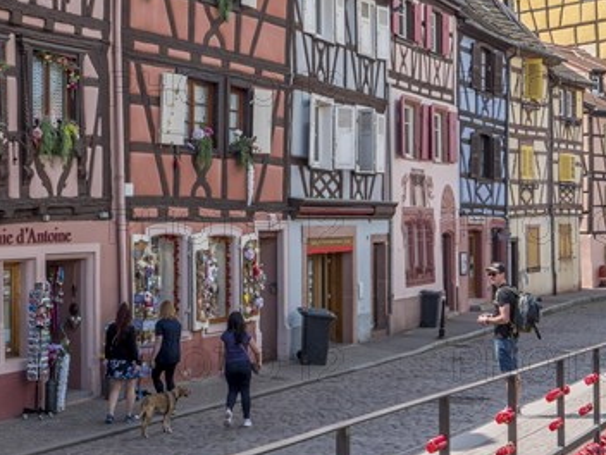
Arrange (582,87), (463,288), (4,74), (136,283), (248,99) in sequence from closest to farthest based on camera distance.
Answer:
(4,74)
(136,283)
(248,99)
(463,288)
(582,87)

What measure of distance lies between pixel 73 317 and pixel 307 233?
7.70 meters

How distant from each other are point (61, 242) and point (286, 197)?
7.12m

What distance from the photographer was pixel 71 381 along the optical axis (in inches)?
688

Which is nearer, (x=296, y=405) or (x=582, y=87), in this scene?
(x=296, y=405)

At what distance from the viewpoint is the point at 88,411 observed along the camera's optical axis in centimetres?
1619

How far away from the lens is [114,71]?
58.1 feet

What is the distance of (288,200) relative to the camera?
23.0 metres

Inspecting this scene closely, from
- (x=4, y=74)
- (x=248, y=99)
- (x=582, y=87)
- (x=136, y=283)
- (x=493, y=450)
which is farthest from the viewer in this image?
(x=582, y=87)

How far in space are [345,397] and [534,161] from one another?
23.8m

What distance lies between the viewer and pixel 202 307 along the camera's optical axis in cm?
1966

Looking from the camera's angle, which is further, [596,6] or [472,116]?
[596,6]

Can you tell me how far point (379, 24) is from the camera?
2735cm

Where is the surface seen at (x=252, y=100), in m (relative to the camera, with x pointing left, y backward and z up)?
(0.84, -21.42, 2.10)

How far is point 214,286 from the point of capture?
2010cm

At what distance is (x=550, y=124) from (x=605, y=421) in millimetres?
32060

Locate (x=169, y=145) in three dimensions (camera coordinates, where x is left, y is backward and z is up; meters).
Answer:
(1.96, -19.03, 1.20)

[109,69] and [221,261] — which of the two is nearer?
[109,69]

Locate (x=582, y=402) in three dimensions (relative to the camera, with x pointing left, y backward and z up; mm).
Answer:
(-2165, -10141, -1351)

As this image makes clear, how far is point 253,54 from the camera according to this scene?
70.9 feet

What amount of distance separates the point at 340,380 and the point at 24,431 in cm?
687

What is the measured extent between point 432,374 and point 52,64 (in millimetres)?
8354

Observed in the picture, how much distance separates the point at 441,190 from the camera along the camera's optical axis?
32.4m
